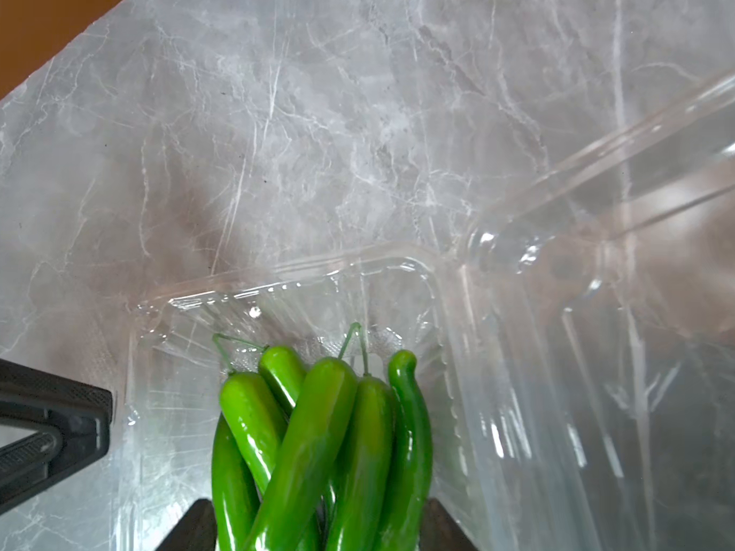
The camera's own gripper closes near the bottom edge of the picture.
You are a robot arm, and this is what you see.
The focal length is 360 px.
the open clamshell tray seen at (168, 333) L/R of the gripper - left
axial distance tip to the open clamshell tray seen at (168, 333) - 4.7 inches
